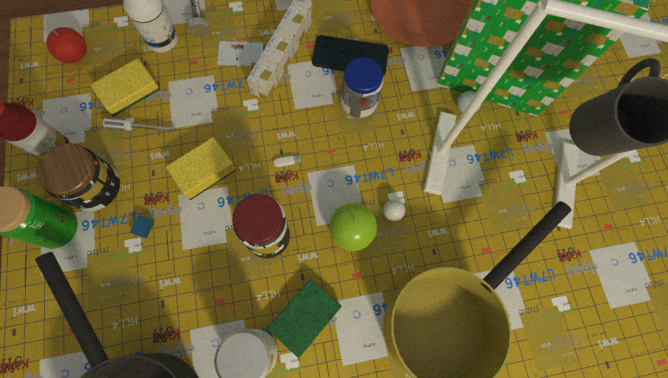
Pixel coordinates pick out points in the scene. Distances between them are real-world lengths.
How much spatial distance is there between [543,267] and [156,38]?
2.627 feet

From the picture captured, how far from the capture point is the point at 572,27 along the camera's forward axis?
59.8 cm

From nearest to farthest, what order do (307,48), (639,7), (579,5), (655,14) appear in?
(579,5) < (639,7) < (307,48) < (655,14)

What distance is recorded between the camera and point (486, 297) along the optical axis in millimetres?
644

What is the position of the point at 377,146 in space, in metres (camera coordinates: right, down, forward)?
(0.080, -0.079, 0.780)

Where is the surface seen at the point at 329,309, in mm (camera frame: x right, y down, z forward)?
(-7, 189, 665)

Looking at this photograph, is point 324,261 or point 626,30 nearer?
point 626,30

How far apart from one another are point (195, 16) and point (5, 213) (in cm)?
47.3

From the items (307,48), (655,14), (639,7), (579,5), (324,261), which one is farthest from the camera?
(655,14)

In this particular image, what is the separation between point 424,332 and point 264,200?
1.091 feet

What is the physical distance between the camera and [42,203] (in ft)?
2.055

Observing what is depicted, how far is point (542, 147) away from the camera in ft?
2.595

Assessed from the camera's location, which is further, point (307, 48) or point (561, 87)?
point (307, 48)

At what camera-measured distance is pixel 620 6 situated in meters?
0.545

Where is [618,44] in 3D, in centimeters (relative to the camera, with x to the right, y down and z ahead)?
(58.2, -29.5, 86.8)

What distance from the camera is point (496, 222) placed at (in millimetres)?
744

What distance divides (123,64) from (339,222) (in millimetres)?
523

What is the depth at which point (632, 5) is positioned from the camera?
0.538 metres

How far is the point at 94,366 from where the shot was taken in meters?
0.564

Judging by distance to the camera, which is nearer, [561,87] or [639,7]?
[639,7]

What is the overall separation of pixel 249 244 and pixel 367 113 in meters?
0.336

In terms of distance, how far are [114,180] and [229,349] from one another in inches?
14.02

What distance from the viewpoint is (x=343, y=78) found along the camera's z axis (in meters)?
0.728
